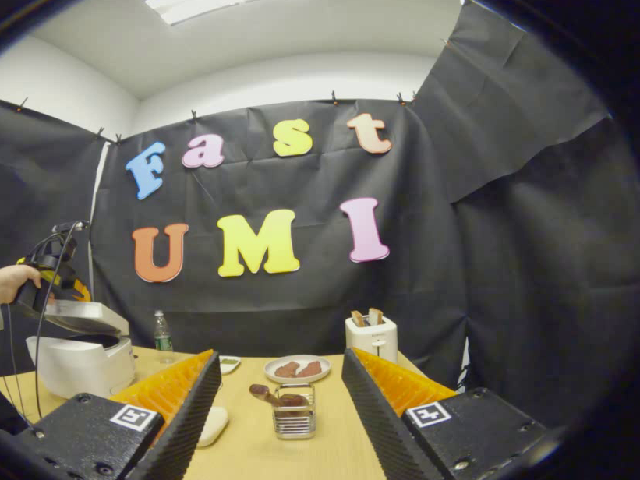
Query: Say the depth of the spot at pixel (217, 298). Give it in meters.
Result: roughly 0.978 metres
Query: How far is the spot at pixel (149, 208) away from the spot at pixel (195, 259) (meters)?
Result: roughly 0.412 metres
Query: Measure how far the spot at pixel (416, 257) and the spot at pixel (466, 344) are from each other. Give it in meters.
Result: roughly 0.532 metres
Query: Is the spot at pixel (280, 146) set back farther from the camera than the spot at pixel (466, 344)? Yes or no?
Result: yes
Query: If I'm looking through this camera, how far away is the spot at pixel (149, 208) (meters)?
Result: roughly 1.025 metres
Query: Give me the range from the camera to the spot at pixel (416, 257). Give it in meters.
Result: roughly 1.014 metres
